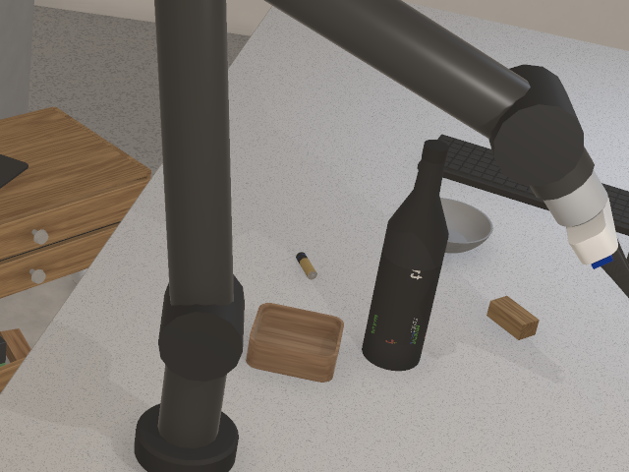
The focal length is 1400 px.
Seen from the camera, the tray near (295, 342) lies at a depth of 1.78 metres.
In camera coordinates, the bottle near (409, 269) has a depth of 1.69 metres.
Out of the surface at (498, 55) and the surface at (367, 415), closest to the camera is the surface at (367, 415).
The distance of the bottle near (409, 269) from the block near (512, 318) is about 0.24 metres.
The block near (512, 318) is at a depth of 1.87 metres.
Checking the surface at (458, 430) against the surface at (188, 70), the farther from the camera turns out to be the surface at (458, 430).
